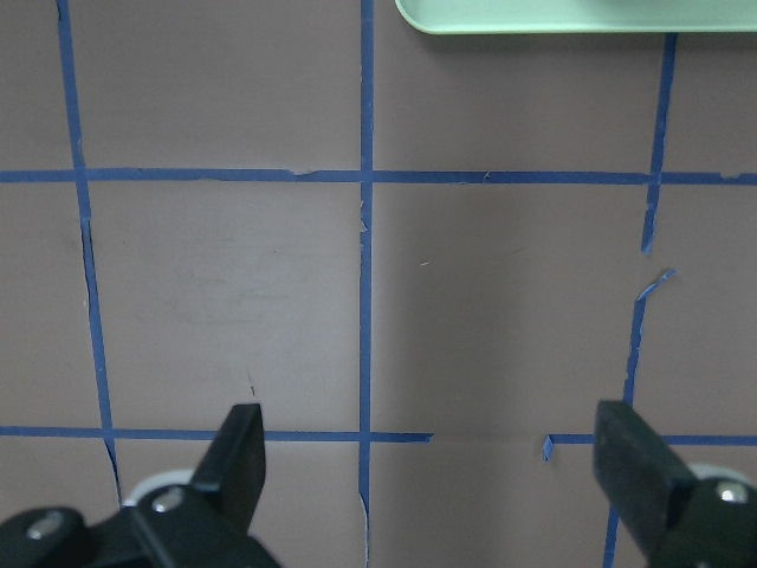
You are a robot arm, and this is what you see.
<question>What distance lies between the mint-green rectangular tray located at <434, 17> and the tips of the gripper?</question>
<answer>36.5 cm</answer>
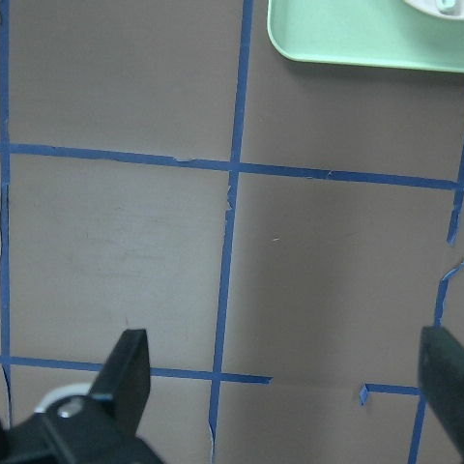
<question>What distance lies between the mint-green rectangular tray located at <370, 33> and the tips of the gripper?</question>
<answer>38.6 cm</answer>
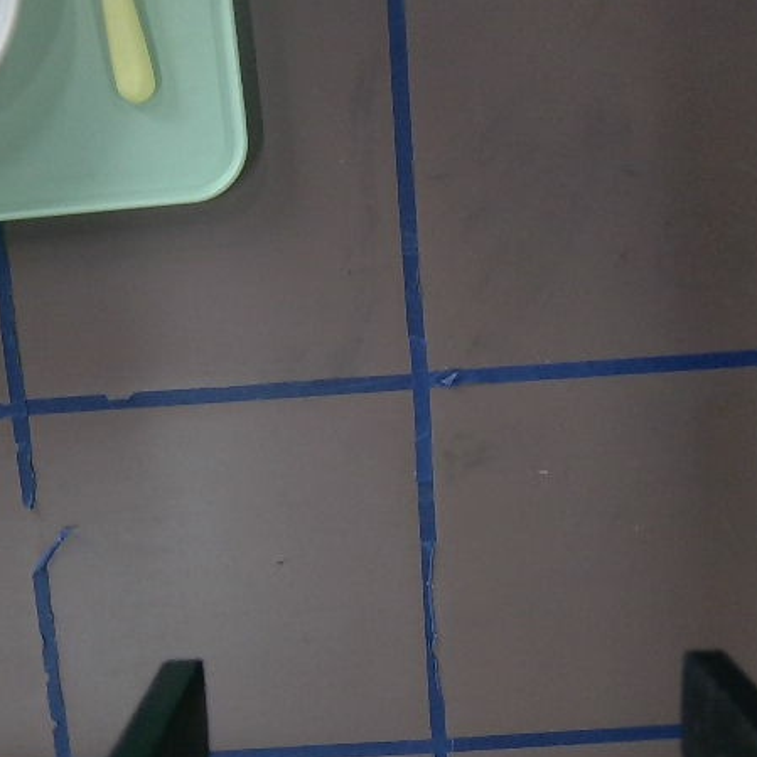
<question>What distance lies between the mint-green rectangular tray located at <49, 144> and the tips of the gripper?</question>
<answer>40.7 cm</answer>
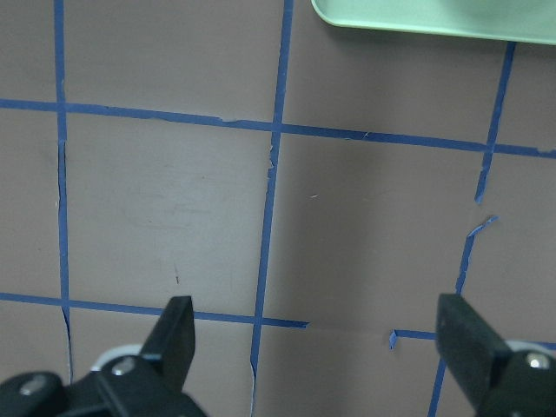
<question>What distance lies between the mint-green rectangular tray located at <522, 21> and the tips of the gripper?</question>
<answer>42.2 cm</answer>
